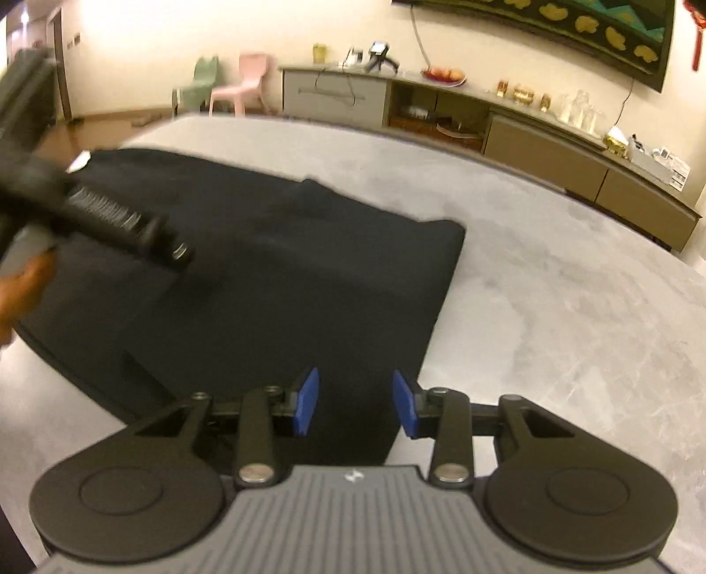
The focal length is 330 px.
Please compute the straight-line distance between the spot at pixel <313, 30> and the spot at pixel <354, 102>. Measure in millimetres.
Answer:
around 650 mm
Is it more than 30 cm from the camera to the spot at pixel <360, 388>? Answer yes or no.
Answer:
no
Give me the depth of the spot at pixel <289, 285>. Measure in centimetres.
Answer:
around 21.6 cm
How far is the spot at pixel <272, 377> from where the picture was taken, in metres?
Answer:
around 0.158 m
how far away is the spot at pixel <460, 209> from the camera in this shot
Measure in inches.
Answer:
around 12.9 in
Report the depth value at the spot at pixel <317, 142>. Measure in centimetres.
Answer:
around 39.5 cm
